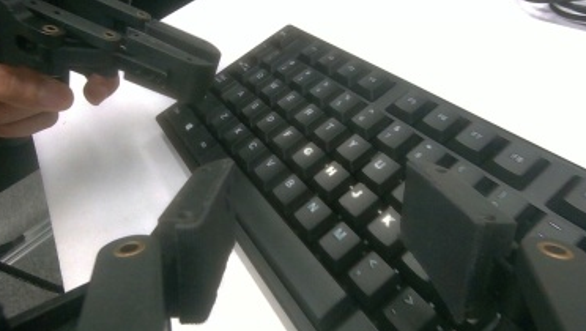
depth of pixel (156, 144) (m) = 0.250
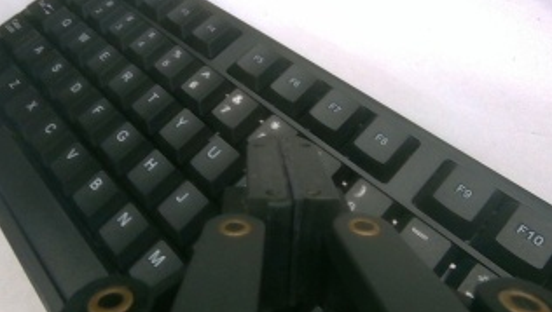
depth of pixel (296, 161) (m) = 0.092
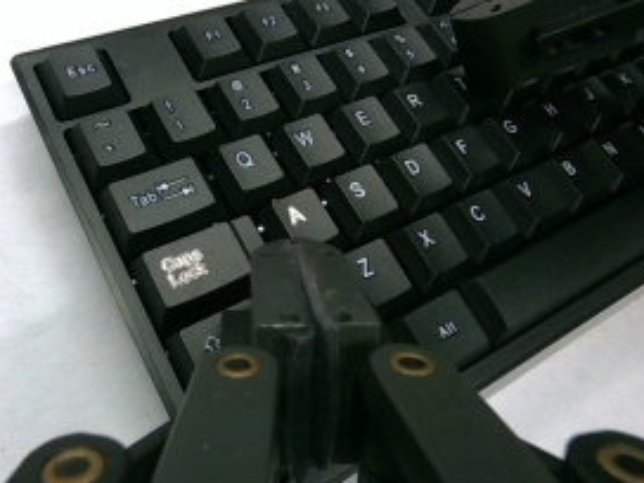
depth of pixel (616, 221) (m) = 0.159
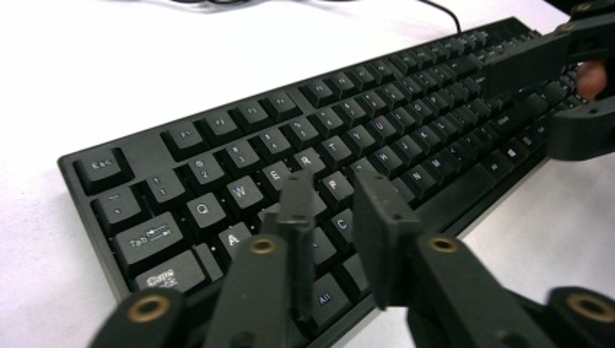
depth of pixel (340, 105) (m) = 0.190
